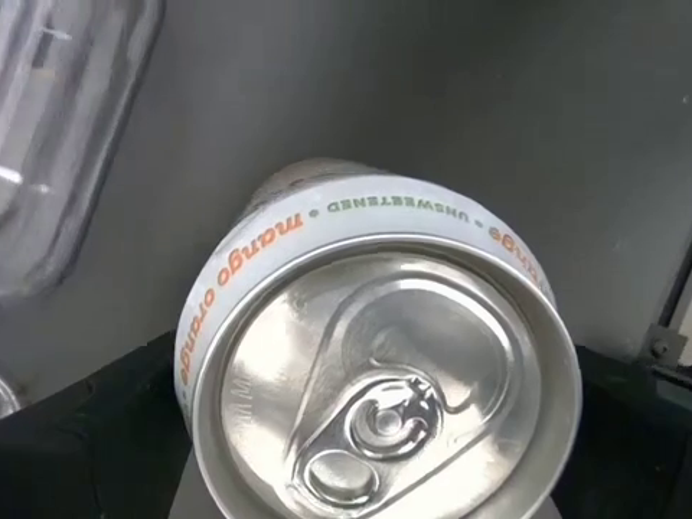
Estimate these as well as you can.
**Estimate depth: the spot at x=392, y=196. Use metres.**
Somewhere near 0.074 m.

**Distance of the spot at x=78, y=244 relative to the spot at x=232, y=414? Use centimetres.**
Straight line: 12.2 cm.

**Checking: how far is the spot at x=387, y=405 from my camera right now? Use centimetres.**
That's 7.6 cm.

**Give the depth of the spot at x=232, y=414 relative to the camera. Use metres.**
About 0.075 m.

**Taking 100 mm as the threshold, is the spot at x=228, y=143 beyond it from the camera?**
yep

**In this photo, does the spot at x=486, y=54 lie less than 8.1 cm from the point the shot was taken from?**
nope

